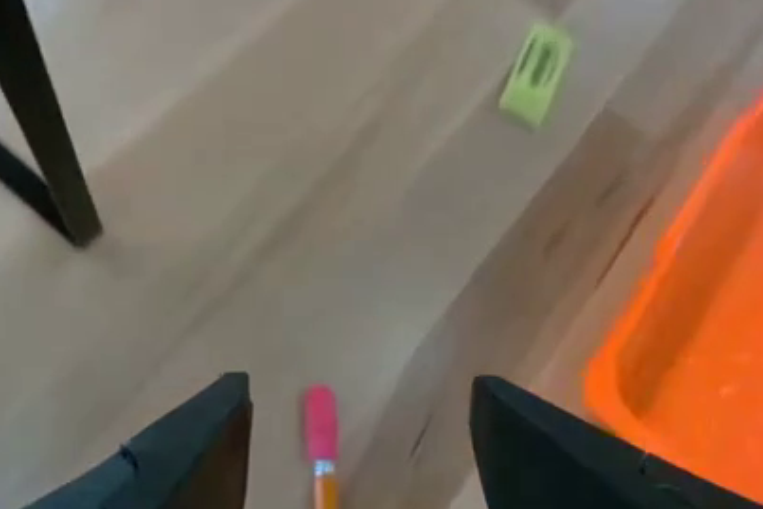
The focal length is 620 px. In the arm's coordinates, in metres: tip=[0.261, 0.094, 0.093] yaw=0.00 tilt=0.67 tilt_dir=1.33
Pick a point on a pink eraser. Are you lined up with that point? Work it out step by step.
Pink eraser: at (320, 422)
Spot straight below the gripper: (291, 447)
Error right in the image ~ 0.010 m
Error up in the image ~ 0.008 m
Image right, in the arm's axes = (cos(yaw), sin(yaw)) = (cos(0.00), sin(0.00)) = (1.000, 0.000)
Image up, in the arm's axes = (-sin(yaw), cos(yaw)) = (0.000, 1.000)
Move = error right * image right + error up * image up = 0.010 * (1.000, 0.000) + 0.008 * (0.000, 1.000) = (0.010, 0.008) m
Goal = tip + move = (0.261, 0.094) + (0.010, 0.008) = (0.271, 0.102) m
Distance to move = sqrt(0.010**2 + 0.008**2) = 0.013 m
Lined up (within 0.02 m)? 0.013 < 0.02, so yes
